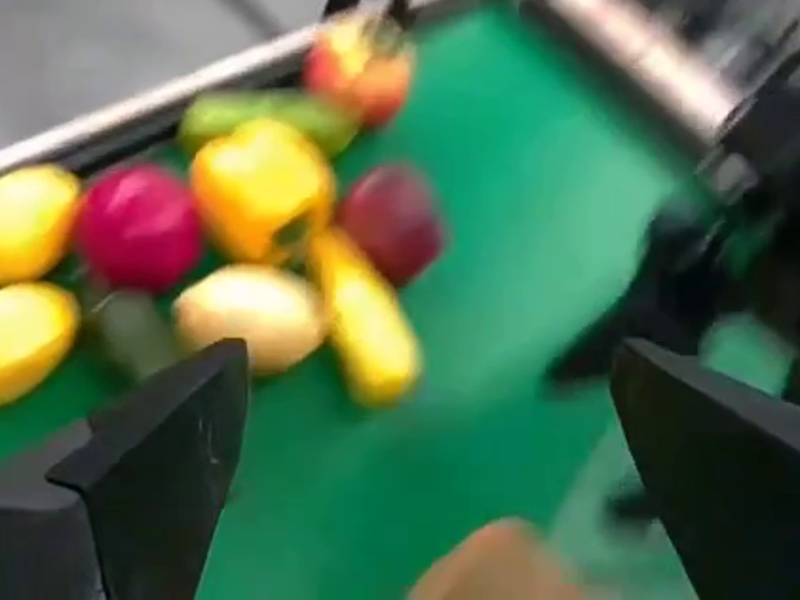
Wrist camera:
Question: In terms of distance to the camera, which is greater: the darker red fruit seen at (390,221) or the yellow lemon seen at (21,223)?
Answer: darker red fruit

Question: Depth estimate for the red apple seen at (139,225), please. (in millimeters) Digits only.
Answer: 329

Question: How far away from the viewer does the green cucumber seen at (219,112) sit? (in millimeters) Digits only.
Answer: 406

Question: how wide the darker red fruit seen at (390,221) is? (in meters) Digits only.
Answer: 0.070

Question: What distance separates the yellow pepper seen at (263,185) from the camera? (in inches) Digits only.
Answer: 13.9

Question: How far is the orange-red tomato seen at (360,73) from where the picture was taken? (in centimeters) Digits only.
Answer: 44.5

